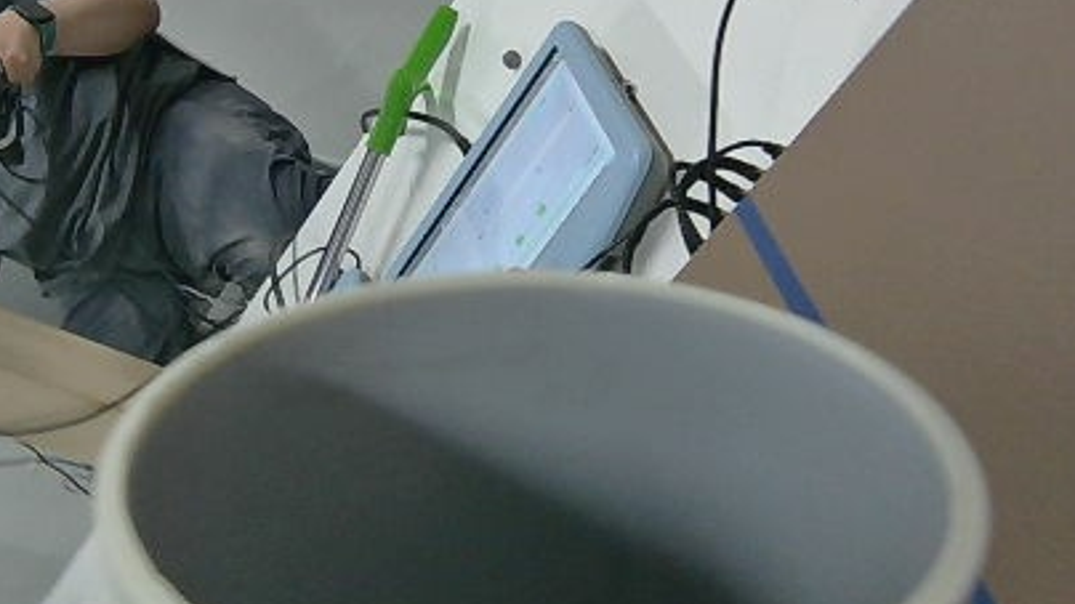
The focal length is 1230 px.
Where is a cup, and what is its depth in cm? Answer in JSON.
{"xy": [520, 554], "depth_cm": 16.1}
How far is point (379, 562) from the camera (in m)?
0.16
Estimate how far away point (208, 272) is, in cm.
159.4
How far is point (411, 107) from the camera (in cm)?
114.4
